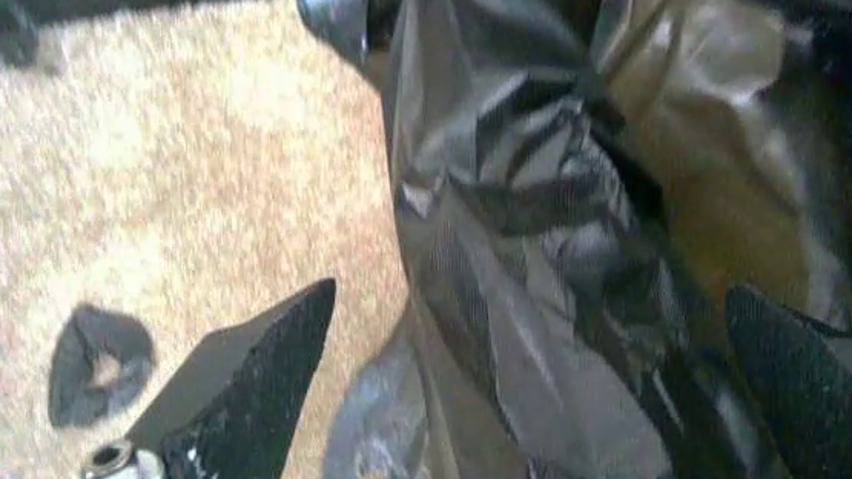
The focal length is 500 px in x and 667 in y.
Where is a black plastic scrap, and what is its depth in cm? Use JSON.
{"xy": [220, 424], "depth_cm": 8.1}
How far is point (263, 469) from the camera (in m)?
0.095
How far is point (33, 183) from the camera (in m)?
0.353
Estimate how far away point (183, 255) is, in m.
0.366
